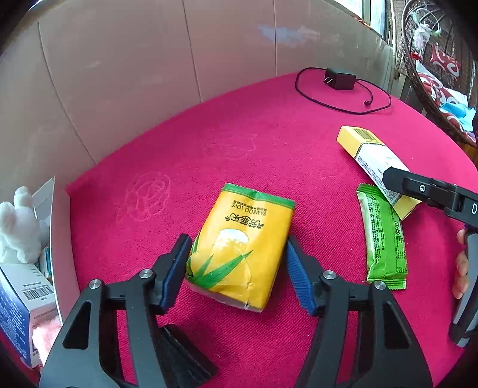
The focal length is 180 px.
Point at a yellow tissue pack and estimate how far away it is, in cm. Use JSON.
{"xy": [238, 247], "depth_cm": 9.5}
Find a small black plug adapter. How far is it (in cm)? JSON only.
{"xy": [337, 80], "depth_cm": 28.7}
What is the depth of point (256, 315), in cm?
10.0
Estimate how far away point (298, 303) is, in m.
0.10
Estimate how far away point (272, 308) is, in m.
0.10
